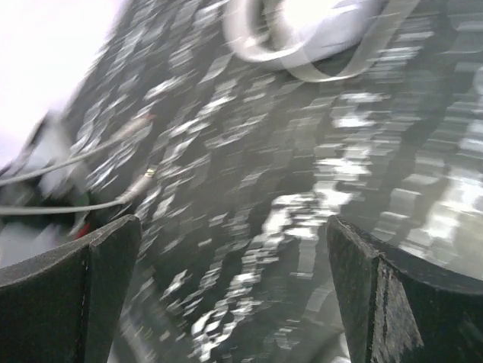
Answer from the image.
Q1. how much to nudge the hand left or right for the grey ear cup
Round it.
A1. 8 cm right

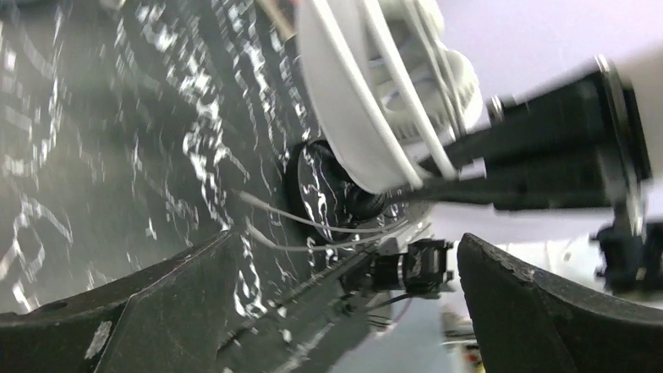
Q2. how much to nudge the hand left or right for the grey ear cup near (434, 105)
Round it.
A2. 6 cm right

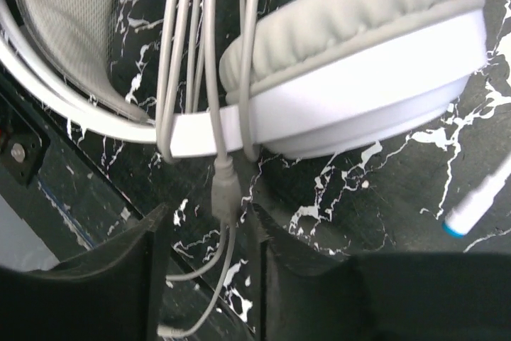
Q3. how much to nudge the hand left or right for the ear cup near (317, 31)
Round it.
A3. 4 cm right

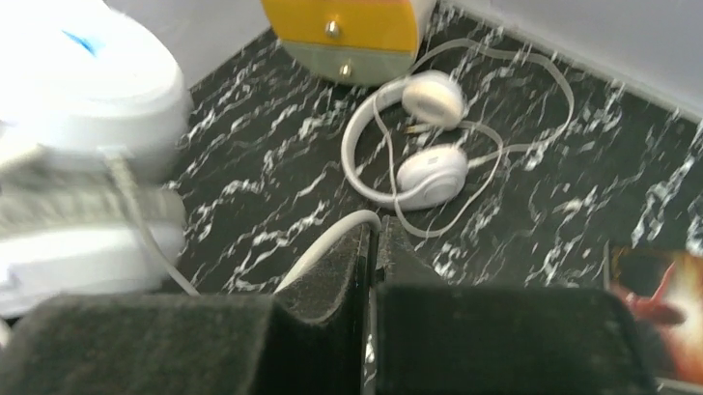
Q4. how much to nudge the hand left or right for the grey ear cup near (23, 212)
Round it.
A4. 15 cm left

